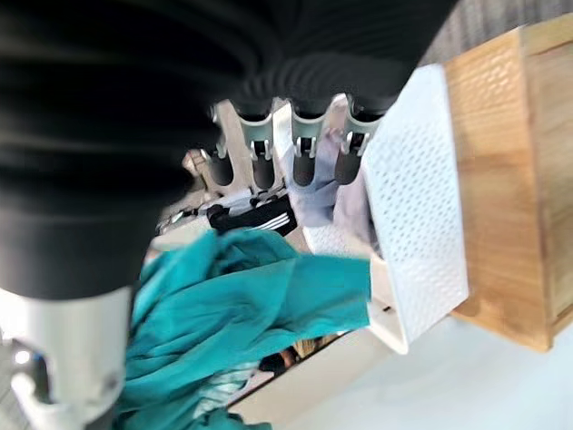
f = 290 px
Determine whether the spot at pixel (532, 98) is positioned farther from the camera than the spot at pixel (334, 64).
Yes
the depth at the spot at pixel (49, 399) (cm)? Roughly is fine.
6 cm
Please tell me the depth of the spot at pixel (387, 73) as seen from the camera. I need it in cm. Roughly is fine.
8 cm
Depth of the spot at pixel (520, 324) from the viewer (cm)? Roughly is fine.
37 cm
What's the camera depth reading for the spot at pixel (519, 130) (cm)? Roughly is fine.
29 cm
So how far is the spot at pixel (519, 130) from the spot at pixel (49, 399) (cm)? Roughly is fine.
38 cm
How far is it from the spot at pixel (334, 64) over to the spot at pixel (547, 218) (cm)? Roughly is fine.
36 cm
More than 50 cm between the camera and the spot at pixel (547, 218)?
No
